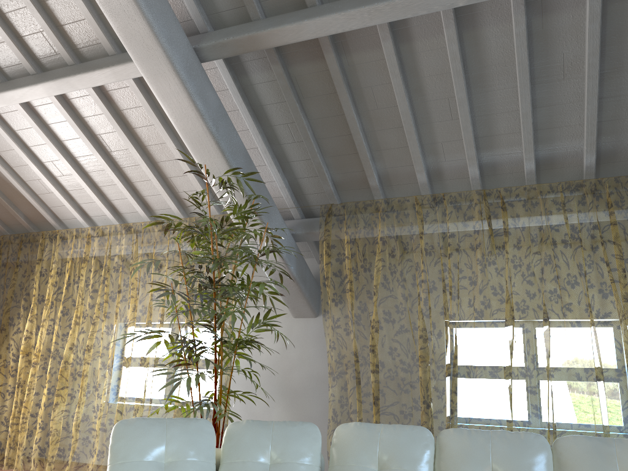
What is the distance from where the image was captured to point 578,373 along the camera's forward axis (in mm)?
8784

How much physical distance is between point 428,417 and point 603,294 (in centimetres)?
663

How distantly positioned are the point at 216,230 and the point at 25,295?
14.1 meters

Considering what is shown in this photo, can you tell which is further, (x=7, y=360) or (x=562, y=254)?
(x=7, y=360)

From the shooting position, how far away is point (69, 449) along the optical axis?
1336 centimetres

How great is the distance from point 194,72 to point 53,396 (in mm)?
13115

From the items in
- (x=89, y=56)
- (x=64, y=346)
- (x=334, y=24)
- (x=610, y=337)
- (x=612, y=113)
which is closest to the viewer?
(x=334, y=24)

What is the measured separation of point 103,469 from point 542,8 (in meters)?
13.2

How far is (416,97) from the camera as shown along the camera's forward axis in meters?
4.11

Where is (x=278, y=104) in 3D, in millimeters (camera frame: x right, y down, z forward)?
(-292, -1065, 4423)

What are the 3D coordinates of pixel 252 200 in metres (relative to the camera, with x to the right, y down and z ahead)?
(-0.51, -0.29, 4.52)

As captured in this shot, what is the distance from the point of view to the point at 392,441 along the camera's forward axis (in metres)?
2.44

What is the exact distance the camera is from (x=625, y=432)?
8.44 m

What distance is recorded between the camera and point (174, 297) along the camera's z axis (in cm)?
351

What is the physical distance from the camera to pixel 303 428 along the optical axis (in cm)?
265

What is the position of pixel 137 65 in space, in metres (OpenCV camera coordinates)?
(-1.20, -1.15, 3.70)

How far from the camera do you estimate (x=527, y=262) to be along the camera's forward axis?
995 centimetres

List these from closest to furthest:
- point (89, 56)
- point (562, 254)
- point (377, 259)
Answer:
point (89, 56)
point (562, 254)
point (377, 259)

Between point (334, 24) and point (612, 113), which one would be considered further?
point (612, 113)

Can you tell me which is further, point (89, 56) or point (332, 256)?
point (332, 256)

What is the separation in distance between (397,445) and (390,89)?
2.65 meters

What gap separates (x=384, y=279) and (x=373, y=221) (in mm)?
1213

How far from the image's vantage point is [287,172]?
4984mm
